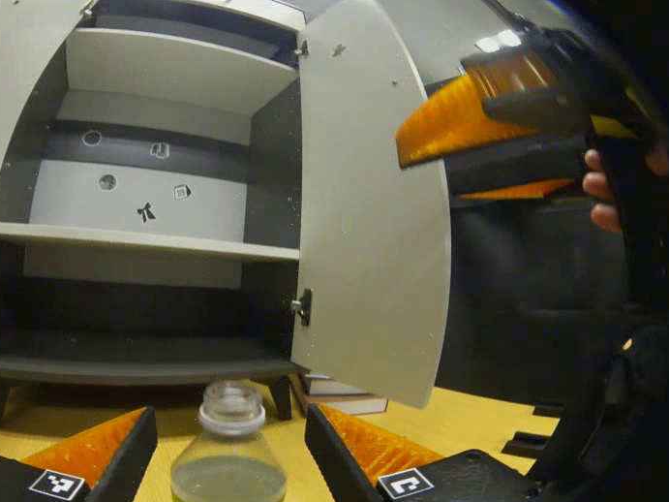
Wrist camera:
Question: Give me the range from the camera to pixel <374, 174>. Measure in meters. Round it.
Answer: 0.38 meters

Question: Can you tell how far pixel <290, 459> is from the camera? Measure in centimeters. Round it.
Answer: 33 centimeters

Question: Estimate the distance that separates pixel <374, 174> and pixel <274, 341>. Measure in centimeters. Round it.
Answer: 35 centimeters

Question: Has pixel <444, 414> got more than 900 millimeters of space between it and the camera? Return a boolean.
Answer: false

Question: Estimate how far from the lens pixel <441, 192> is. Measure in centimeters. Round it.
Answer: 30 centimeters

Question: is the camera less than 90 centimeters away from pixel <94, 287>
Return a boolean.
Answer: true

